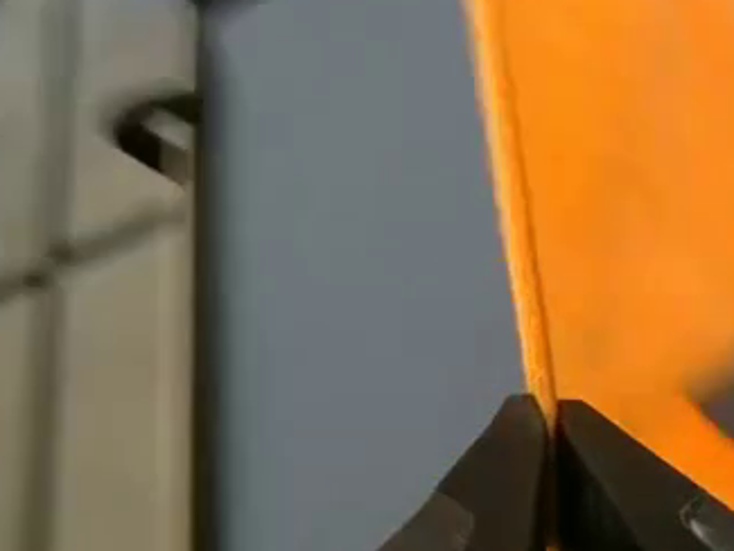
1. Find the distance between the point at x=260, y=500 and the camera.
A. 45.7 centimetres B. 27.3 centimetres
A. 45.7 centimetres
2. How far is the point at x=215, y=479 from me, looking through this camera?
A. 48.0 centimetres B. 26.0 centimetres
A. 48.0 centimetres
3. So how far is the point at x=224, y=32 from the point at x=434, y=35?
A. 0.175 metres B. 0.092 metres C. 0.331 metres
A. 0.175 metres
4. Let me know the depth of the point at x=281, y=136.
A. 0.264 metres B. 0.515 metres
B. 0.515 metres
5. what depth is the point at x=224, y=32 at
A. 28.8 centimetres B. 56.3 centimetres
B. 56.3 centimetres
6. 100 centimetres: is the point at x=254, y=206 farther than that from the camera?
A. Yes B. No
B. No
